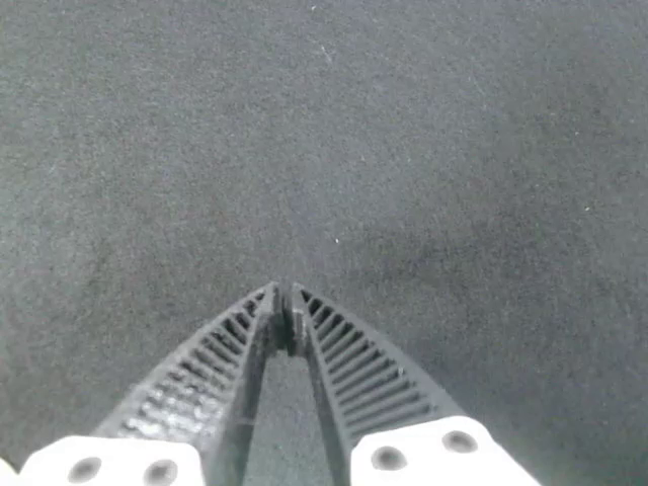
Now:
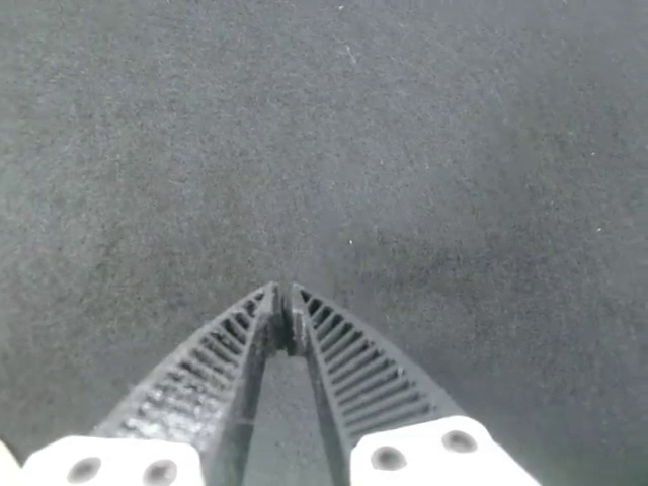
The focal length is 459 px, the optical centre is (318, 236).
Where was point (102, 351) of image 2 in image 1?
[99, 367]
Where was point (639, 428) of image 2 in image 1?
[641, 408]
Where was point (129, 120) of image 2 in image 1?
[111, 137]
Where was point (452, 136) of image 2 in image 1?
[431, 127]
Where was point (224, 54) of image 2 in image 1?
[200, 64]
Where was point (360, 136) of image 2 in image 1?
[340, 134]
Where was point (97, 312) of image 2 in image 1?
[91, 328]
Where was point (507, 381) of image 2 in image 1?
[503, 369]
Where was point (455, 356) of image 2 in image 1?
[448, 348]
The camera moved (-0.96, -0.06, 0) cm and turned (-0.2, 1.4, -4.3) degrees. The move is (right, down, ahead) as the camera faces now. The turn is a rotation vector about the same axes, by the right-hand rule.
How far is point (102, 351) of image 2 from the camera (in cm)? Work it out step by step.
Same point in image 1: (99, 367)
Lens distortion: small
Without the rotation = (99, 367) rotated by (0.2, -1.4, 4.3) degrees = (76, 349)
Parallax in x = 76 − 102 = -26 px
Pixels from centre = 76 − 318 = -242 px
Depth = (focal length × move right − pixels from centre × move ahead) ÷ parallax = (459 × (-0.96) − (-242) × 0) ÷ (-26) = (-440.64 − 0) ÷ (-26) = -440.64 ÷ (-26) = 16.9 cm
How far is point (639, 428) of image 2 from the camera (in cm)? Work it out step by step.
Same point in image 1: (641, 408)
Lens distortion: small
Without the rotation = (641, 408) rotated by (0.2, -1.4, 4.3) degrees = (611, 426)
Parallax in x = 611 − 639 = -28 px
Pixels from centre = 611 − 318 = 293 px
Depth = (focal length × move right − pixels from centre × move ahead) ÷ parallax = (459 × (-0.96) − 293 × 0) ÷ (-28) = (-440.64 − 0) ÷ (-28) = -440.64 ÷ (-28) = 15.7 cm
